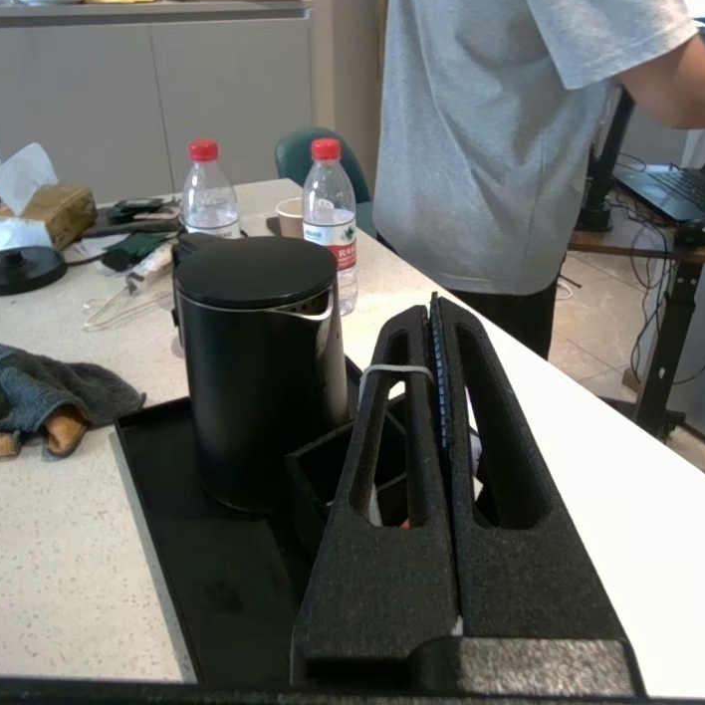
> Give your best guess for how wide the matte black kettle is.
Somewhere near 0.118m.
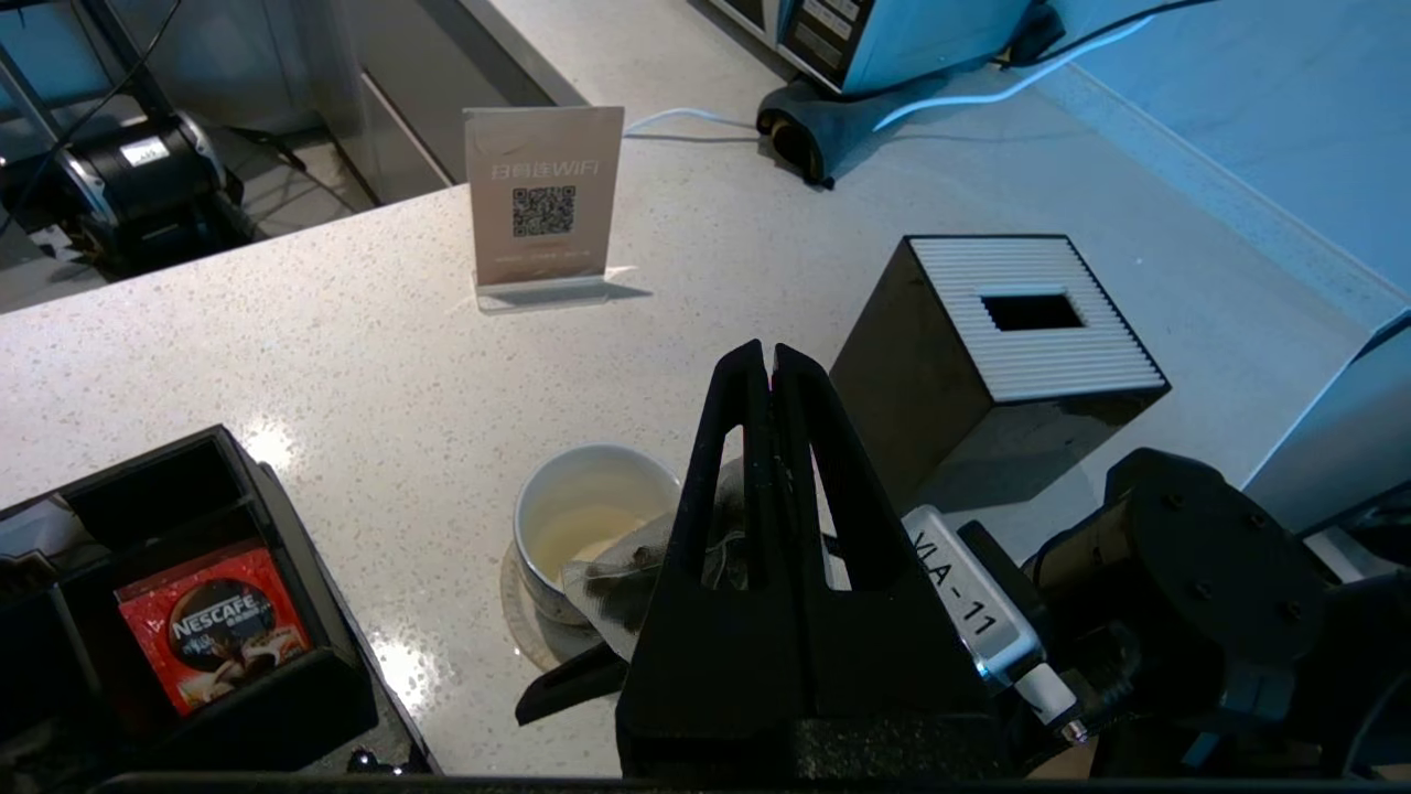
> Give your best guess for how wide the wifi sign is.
Somewhere near 0.098m.
